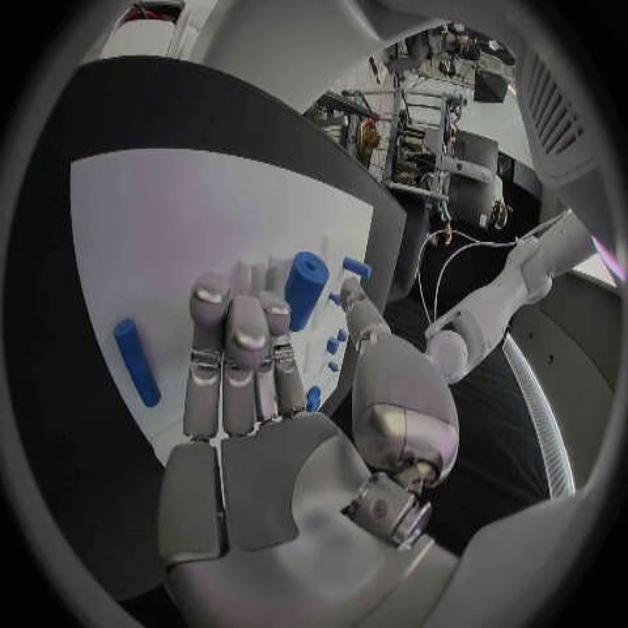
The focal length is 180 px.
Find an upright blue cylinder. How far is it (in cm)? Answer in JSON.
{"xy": [305, 288], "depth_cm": 15.5}
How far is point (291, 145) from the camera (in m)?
0.13
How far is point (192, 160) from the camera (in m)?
0.08
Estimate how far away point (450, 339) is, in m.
0.27
